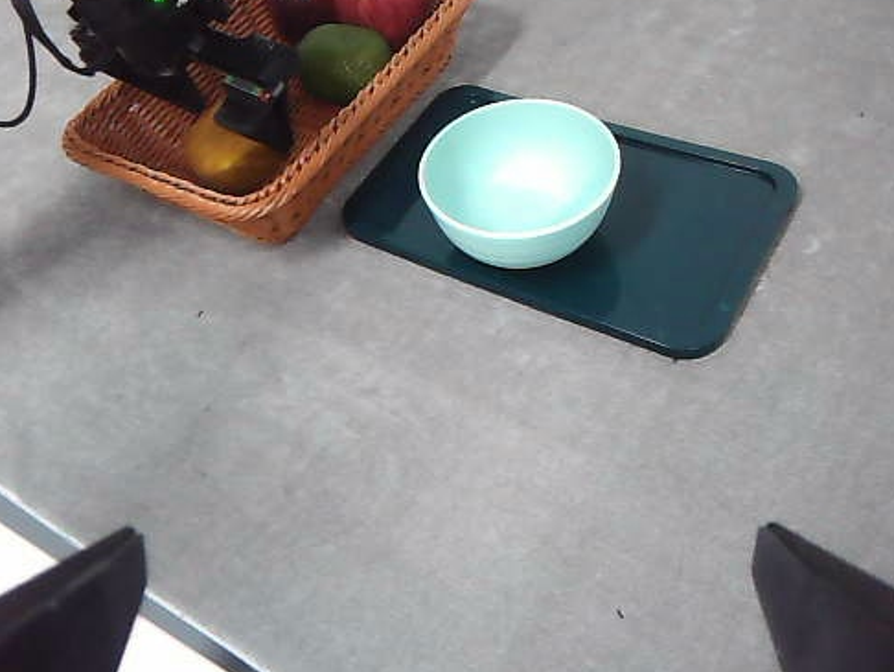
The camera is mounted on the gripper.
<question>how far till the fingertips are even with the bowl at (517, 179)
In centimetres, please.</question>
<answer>About 44.7cm</answer>
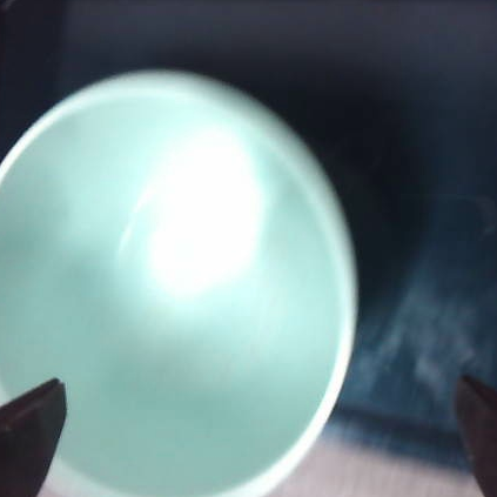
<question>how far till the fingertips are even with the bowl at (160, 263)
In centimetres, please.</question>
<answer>About 8.8cm</answer>
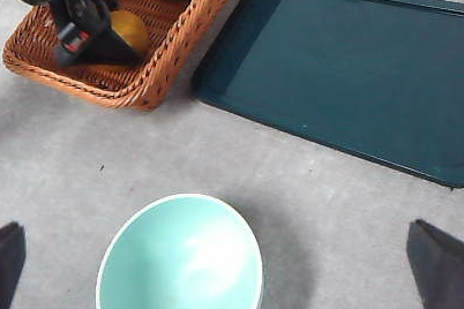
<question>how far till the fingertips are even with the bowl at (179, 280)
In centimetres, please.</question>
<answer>About 22.7cm</answer>
